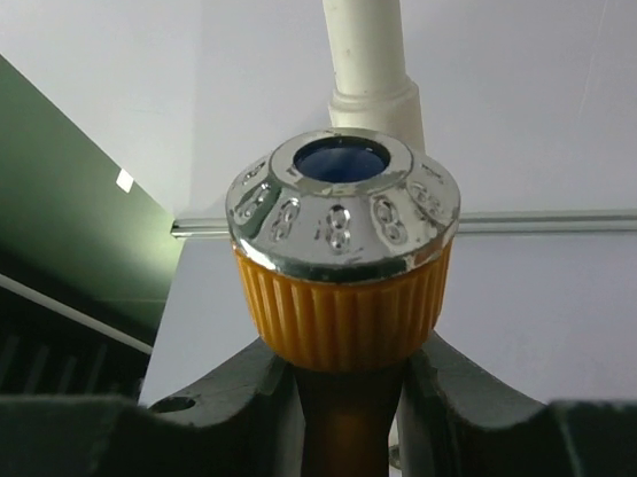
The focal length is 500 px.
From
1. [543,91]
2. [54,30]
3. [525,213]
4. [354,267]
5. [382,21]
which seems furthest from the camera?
[525,213]

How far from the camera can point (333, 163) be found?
0.088 meters

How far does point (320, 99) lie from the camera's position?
628mm

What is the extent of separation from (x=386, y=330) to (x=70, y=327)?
8.450ft

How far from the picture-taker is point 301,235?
0.240ft

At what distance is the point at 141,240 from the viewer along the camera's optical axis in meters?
1.748

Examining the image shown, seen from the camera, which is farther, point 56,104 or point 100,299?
point 100,299

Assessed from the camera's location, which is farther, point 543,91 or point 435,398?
point 543,91

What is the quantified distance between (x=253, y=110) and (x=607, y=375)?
605 mm

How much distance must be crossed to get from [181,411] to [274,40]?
0.546m

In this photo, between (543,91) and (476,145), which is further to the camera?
(476,145)

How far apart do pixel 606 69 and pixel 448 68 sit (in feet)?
0.545

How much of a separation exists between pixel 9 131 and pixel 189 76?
938 millimetres

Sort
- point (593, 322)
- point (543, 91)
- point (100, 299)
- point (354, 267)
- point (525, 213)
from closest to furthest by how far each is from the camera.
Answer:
point (354, 267), point (543, 91), point (593, 322), point (525, 213), point (100, 299)

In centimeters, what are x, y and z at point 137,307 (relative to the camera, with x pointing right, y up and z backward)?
(-81.7, -31.7, -230.6)

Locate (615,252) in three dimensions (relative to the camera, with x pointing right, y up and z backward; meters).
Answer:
(0.457, -0.022, -0.725)

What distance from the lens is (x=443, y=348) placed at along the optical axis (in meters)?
0.100

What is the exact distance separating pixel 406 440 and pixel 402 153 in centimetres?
5.5

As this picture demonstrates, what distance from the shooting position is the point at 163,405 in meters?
0.074

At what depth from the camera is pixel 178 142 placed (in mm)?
760

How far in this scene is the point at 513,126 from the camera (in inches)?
23.86

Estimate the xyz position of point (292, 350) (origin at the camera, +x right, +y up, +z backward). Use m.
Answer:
(-0.004, -0.019, -0.083)

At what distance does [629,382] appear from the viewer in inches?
25.22
